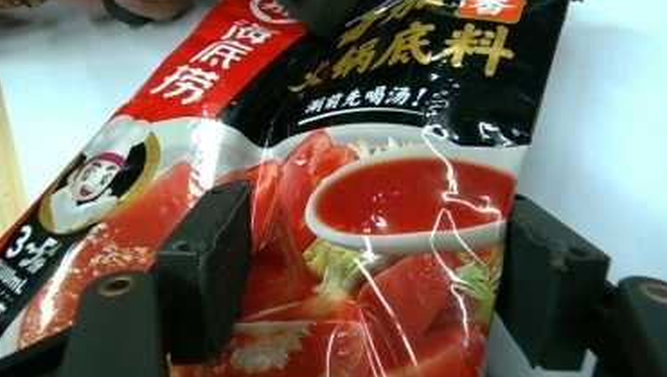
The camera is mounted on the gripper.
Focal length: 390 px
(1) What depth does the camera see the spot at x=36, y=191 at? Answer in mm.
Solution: Depth: 168 millimetres.
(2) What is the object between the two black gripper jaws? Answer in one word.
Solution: Packet
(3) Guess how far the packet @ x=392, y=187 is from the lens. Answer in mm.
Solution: Maybe 81 millimetres.
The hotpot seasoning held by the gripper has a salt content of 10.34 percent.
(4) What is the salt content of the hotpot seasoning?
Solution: 10.34 percent
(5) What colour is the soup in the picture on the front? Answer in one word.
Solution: Red
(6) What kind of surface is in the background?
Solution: It is a plain white surface, like a tabletop.
